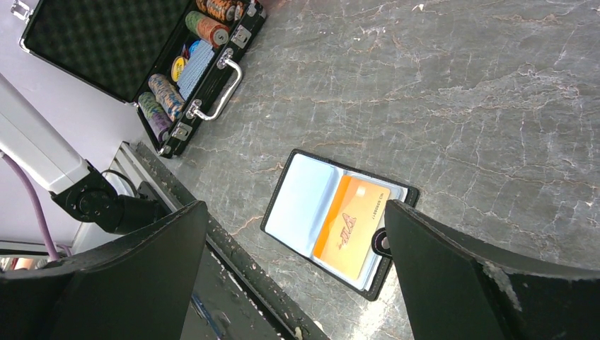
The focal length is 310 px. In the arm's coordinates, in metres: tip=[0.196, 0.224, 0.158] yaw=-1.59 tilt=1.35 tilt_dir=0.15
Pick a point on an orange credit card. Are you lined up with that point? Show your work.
Orange credit card: pixel (353, 219)
Spot straight below the gripper: (403, 247)
Gap right in the image ≈ -0.041 m
Gap up in the image ≈ 0.028 m
Image right, in the arm's axes = (cos(yaw), sin(yaw)) = (cos(-1.59), sin(-1.59)) = (-0.019, -1.000)
Image up, in the arm's axes = (-sin(yaw), cos(yaw)) = (1.000, -0.019)
Move = gap right × image right + gap up × image up = -0.041 × (-0.019, -1.000) + 0.028 × (1.000, -0.019) = (0.029, 0.040) m
New position = tip + move = (0.196, 0.224) + (0.029, 0.040) = (0.225, 0.264) m
Distance to move = √(0.029² + 0.040²) = 0.049 m
Lined up (within 0.02 m)? 0.049 ≥ 0.02, so no
